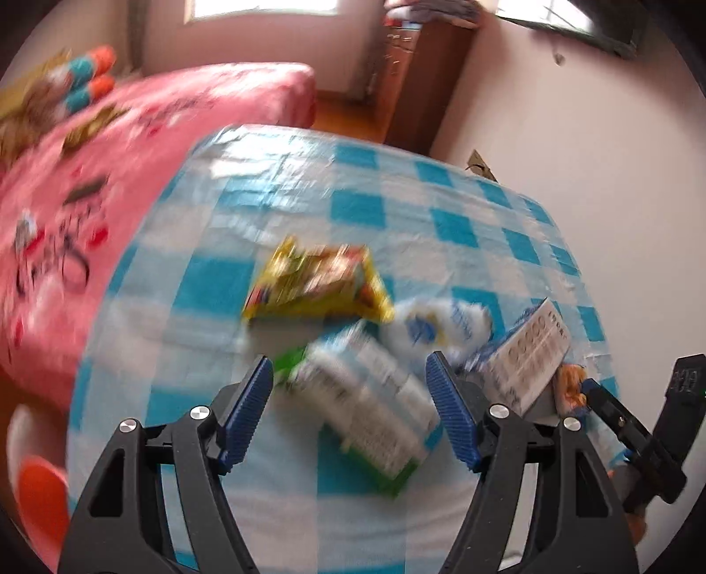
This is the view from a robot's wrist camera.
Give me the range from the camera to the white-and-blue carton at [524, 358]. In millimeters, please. 169 millimeters
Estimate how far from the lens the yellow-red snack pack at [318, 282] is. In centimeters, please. 17.7 centimeters
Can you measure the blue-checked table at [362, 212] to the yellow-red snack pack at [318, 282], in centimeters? 12.2 centimeters
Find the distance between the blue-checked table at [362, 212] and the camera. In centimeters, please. 26.8 centimeters
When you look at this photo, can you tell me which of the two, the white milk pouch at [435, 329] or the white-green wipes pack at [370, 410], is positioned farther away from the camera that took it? The white milk pouch
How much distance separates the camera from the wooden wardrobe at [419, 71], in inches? 42.5 inches
